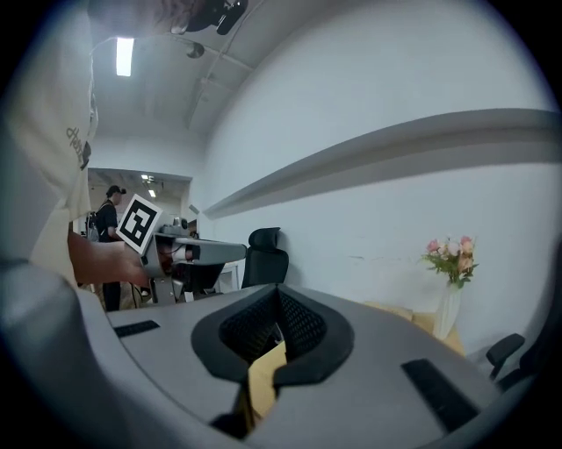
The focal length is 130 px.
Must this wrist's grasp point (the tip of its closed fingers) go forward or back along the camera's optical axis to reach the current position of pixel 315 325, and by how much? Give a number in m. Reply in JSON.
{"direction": "back", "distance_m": 0.041}

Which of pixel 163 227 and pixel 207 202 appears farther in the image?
pixel 207 202

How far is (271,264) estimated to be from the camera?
84.1cm

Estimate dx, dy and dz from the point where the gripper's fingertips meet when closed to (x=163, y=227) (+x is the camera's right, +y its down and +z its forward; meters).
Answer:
(-0.164, -0.045, 0.051)

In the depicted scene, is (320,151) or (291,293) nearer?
(291,293)

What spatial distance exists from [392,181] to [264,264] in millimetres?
878

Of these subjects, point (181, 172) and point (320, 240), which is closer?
point (320, 240)

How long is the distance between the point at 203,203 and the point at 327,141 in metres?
2.201

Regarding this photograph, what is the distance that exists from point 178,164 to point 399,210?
296.2cm

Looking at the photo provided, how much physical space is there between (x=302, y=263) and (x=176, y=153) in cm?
276.9

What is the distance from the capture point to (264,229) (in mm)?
995

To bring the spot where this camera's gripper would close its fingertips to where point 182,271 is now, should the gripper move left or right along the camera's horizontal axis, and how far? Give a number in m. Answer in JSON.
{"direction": "left", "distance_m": 0.149}

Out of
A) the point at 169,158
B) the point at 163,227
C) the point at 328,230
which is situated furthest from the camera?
the point at 169,158

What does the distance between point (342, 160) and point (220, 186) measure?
1323mm

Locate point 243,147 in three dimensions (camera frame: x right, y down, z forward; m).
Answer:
(-0.332, -0.673, 1.086)

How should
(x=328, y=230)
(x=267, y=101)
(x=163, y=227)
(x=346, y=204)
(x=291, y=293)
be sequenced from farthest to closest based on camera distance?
(x=267, y=101)
(x=328, y=230)
(x=346, y=204)
(x=163, y=227)
(x=291, y=293)

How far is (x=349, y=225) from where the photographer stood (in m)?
0.620

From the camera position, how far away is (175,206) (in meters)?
4.991

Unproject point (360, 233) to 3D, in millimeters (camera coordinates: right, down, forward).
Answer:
(385, 56, 581)

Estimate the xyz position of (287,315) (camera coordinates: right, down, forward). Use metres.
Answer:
(0.005, 0.071, 0.089)

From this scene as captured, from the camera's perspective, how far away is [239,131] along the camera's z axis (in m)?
1.190

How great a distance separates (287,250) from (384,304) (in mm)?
657

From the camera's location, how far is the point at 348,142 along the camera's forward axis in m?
0.476

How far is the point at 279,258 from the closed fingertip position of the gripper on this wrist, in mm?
720

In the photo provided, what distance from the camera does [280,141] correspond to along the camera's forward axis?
74.5 centimetres

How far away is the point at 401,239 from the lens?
0.447 metres

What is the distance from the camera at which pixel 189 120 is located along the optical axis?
1.864 m
